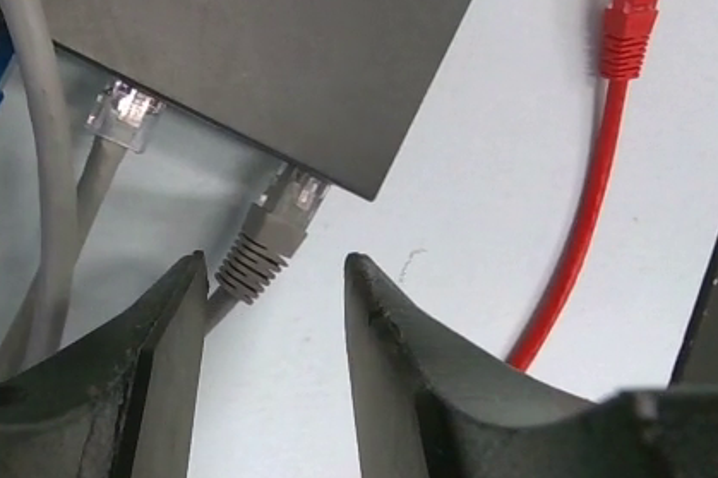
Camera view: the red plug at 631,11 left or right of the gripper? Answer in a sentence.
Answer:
Horizontally, the red plug at 631,11 is offset from the gripper to the right.
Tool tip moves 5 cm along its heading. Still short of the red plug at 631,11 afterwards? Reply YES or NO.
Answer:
YES
